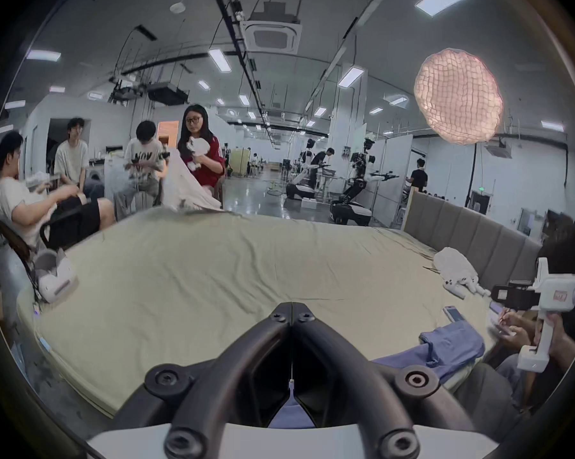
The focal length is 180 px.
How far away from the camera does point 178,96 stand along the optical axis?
4.768m

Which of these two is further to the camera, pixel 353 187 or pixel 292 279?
pixel 353 187

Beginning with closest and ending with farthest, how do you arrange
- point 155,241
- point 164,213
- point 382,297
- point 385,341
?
point 385,341 < point 382,297 < point 155,241 < point 164,213

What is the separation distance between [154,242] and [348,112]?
6.917 m

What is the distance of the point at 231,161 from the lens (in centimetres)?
684.5

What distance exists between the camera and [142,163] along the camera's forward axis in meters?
1.464

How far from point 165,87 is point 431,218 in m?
7.591

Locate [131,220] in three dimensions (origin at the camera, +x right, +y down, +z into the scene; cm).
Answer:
(-89.8, -4.4, 79.2)

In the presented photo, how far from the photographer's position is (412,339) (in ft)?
1.154

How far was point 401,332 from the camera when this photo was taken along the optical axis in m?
0.381

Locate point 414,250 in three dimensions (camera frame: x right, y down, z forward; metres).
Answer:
(0.777, 0.136, 0.935)

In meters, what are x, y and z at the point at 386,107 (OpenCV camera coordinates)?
(4.281, -5.314, 5.933)

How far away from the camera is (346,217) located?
284.1 centimetres

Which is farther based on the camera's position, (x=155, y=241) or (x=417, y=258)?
(x=417, y=258)

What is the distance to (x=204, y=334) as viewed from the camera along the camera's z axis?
1.063ft

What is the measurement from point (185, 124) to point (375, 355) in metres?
1.835

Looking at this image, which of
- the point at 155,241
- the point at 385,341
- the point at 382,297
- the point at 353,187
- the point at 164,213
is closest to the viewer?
the point at 385,341

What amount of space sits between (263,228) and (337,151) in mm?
5836

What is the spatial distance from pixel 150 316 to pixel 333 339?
0.456 meters

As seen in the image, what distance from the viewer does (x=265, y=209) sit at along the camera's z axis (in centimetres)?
346.2

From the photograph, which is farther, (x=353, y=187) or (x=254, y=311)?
(x=353, y=187)

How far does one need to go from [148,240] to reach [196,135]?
41.16 inches

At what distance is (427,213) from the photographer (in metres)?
1.061
